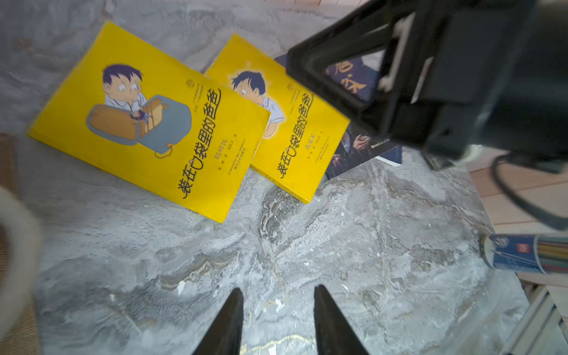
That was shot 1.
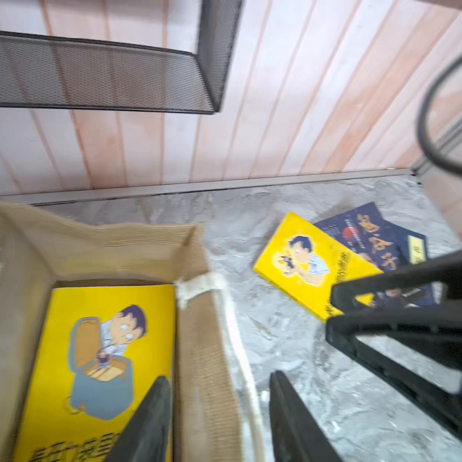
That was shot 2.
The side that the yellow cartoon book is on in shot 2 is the right.
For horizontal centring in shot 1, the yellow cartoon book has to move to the right.
